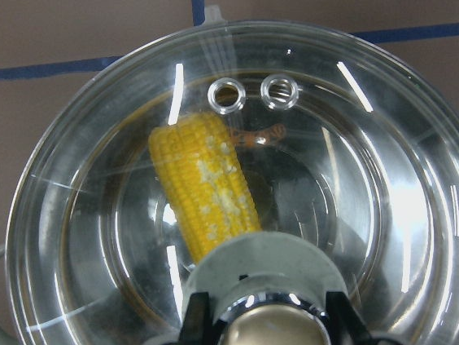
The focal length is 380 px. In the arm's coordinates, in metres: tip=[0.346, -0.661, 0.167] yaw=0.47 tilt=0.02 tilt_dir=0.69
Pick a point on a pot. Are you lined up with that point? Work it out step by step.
Pot: at (360, 163)
Spot straight below the gripper: (268, 315)
Error right in the image ≈ 0.069 m
Error up in the image ≈ 0.058 m
Image right, in the arm's axes = (cos(yaw), sin(yaw)) = (cos(0.47), sin(0.47)) = (0.892, 0.453)
Image up, in the arm's axes = (-sin(yaw), cos(yaw)) = (-0.453, 0.892)
Move = error right × image right + error up × image up = 0.069 × (0.892, 0.453) + 0.058 × (-0.453, 0.892) = (0.035, 0.083) m
New position = tip + move = (0.346, -0.661) + (0.035, 0.083) = (0.381, -0.578) m
Length of the move = √(0.035² + 0.083²) = 0.090 m
Lined up (within 0.02 m)? 0.090 ≥ 0.02, so no
